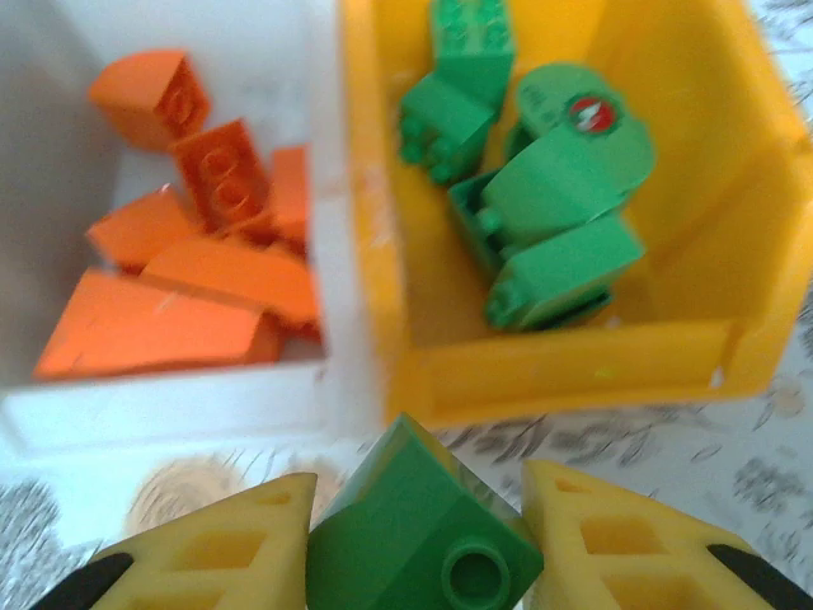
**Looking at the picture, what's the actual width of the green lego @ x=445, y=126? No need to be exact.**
Roughly 4 centimeters

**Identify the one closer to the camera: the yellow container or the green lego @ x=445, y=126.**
The yellow container

